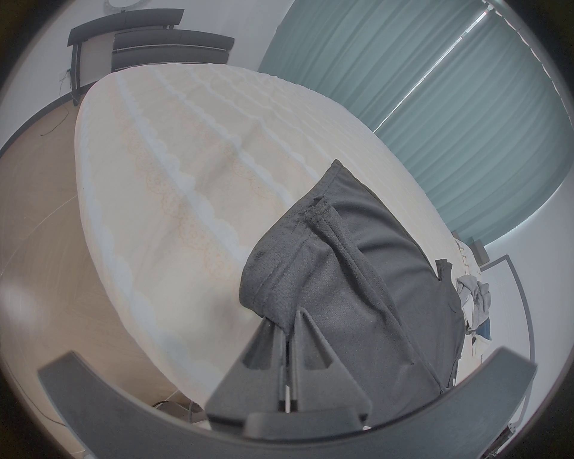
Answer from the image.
### is the point at (210, 166) nearer to camera compared to the point at (203, 242)
no

### what depth is the point at (335, 289) at
0.128 m

### What's the camera's distance to the point at (250, 137)?
0.180 m

### I want to know how far the point at (179, 294) is from the point at (250, 137).
0.190 m

### What's the z-distance of the point at (291, 143) from the camera?
0.222 m

### Determine the distance from the point at (291, 143) to the point at (335, 289).
0.212 m

### Tell me which of the point at (278, 242) and the point at (179, 294) sits nearer to the lens.
the point at (179, 294)

